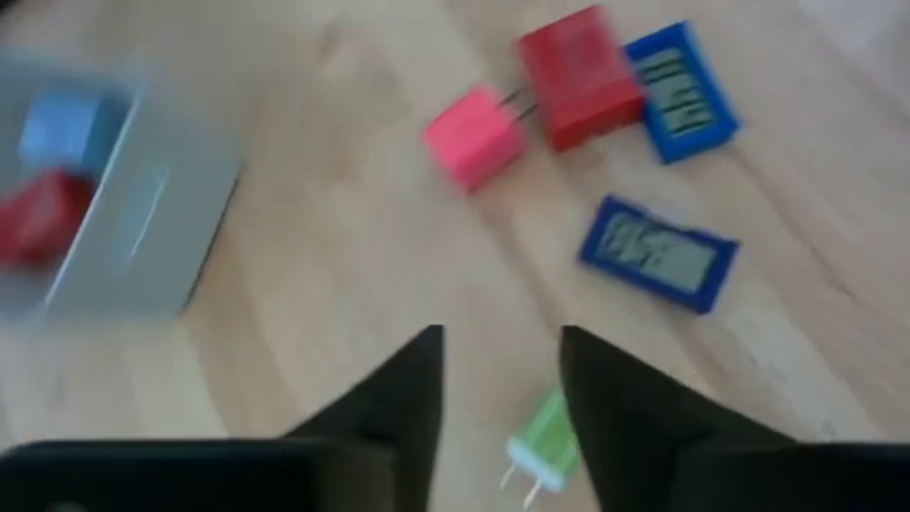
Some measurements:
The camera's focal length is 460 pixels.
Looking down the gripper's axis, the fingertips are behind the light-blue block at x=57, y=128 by 20.3 centimetres.
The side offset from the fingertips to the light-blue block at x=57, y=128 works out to 26.6 centimetres to the left.
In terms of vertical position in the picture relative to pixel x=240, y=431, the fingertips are further up.
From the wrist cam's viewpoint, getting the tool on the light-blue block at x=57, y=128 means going up.
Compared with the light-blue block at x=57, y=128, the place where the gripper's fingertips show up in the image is lower.
